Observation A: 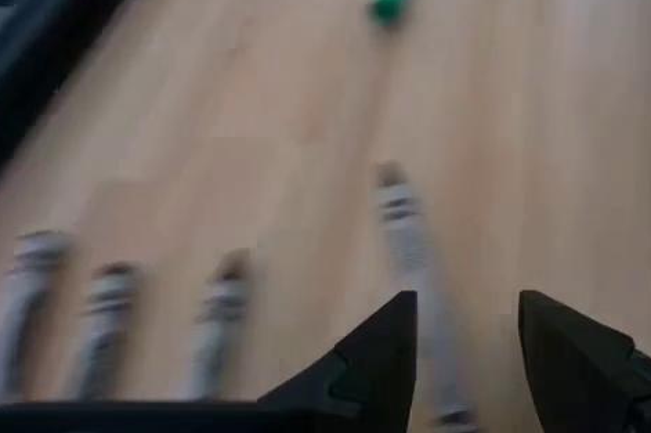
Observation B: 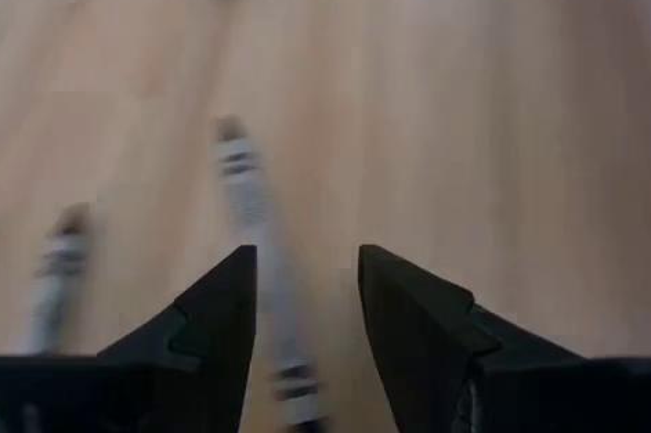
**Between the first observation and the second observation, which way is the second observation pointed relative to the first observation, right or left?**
Right

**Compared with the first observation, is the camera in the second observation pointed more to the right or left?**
Right

